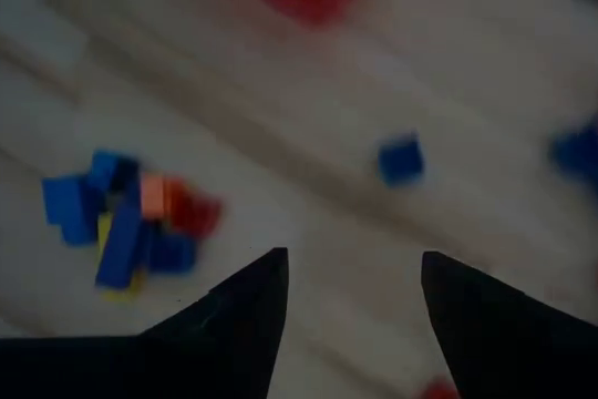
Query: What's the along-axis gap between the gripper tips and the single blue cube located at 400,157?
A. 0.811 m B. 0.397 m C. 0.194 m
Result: C. 0.194 m
